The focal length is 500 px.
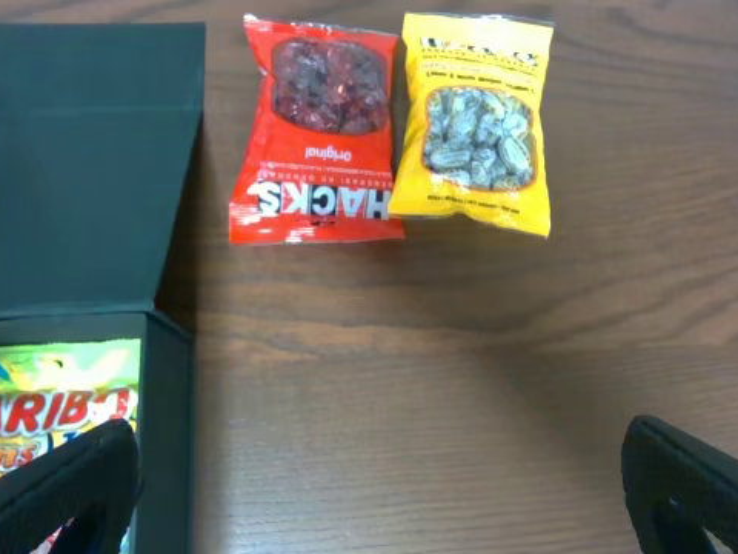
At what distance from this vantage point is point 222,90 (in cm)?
36.5

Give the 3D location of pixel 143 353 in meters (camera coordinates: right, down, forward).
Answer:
(-0.105, 0.035, 0.232)

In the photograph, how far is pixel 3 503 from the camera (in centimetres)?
6.5

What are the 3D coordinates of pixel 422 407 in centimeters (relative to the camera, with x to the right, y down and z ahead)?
(3.3, 8.2, 31.3)

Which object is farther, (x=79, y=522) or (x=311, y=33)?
(x=311, y=33)

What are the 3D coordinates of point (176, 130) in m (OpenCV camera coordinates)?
(-0.132, -0.100, 0.340)

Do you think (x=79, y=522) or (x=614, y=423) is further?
(x=614, y=423)

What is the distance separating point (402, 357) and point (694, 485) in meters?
0.250

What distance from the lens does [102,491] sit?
3.39 inches

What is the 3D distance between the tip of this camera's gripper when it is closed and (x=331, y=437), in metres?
0.220

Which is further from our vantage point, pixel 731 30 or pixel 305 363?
pixel 731 30

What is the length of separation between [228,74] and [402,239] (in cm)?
18.0

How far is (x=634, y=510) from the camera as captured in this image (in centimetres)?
9.1

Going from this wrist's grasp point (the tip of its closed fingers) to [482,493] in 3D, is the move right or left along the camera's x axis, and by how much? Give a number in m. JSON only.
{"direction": "right", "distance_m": 0.068}

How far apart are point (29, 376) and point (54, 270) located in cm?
8.1

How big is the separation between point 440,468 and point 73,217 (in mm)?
257

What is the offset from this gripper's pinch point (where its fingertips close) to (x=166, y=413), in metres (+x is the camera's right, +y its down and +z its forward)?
(-0.106, 0.036, 0.165)

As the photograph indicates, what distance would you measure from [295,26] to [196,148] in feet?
0.369

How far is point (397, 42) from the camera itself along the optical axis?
1.276ft

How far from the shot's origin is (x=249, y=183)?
0.322 m

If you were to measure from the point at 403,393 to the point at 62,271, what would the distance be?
202mm

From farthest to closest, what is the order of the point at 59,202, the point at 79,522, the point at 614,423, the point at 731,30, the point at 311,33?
the point at 731,30, the point at 311,33, the point at 614,423, the point at 59,202, the point at 79,522

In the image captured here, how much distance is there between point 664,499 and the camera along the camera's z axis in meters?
0.081

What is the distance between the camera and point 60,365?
28.6 centimetres

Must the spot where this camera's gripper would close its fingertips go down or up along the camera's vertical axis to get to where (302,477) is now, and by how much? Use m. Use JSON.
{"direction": "down", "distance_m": 0.085}

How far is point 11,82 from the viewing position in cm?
35.2

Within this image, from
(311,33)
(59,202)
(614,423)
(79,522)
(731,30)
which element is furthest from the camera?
(731,30)
